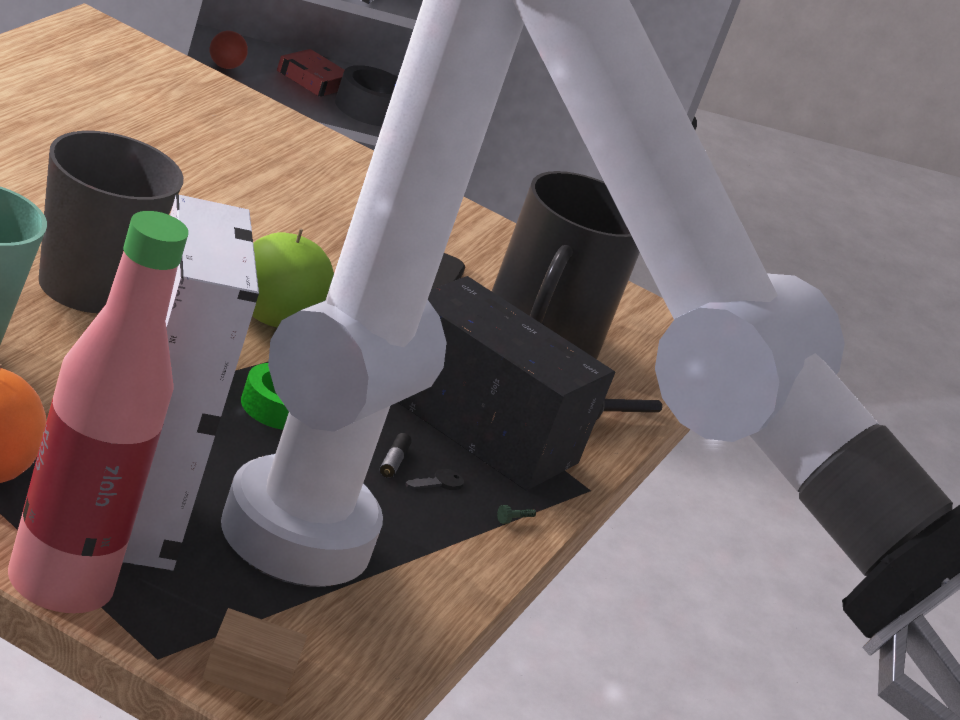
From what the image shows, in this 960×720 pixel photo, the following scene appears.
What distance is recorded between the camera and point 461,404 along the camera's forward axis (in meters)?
1.519

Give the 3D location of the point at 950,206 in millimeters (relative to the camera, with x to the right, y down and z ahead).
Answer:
(918, -299, 4450)

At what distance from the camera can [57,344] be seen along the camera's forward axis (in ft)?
4.853

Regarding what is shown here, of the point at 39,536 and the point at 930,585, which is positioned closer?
the point at 930,585

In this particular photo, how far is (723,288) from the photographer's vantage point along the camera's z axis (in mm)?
1156

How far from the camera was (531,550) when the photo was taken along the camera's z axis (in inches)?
57.03

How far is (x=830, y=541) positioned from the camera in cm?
321.4

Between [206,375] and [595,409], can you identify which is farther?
[595,409]

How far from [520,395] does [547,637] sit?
53.24 inches

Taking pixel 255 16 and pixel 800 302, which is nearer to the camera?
pixel 800 302

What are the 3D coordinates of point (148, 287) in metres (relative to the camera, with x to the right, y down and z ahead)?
(-0.169, -0.037, 1.166)

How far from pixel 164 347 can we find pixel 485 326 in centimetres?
36.4

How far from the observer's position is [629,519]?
309.5cm

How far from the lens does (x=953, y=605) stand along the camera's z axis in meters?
3.171

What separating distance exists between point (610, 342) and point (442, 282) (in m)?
0.136

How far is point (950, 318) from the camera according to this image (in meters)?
3.996

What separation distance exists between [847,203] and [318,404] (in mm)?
3128
